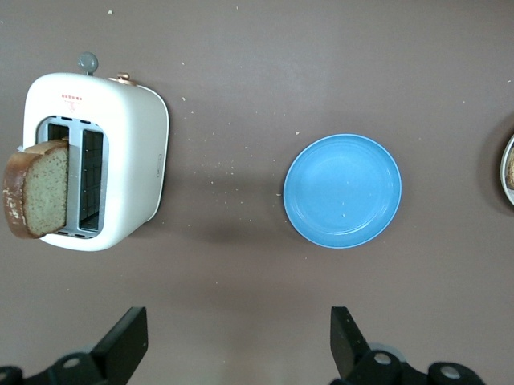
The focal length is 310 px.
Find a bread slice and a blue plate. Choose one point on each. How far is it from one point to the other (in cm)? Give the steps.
Bread slice: pixel (36, 172), depth ~ 32.8 cm
Blue plate: pixel (343, 182), depth ~ 53.6 cm
Offset in the image plane ~ 38.2 cm
Depth offset = 53.6 - 32.8 = 20.8 cm
Distance = sqrt(offset in the image plane**2 + depth offset**2) = sqrt(38.2**2 + 20.8**2) = 43.5 cm
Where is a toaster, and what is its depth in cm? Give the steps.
Location: (113, 119)
Edges: (96, 77), (96, 250)
Size in pixels = 250 - 77 = 173 px
Actual size ~ 21.5 cm
Depth = focal length * actual size / size in pixels = 310 * 21.5 / 173 = 38.5 cm
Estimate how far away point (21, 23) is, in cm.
48.7
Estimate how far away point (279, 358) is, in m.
0.628
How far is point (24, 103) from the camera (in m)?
0.515
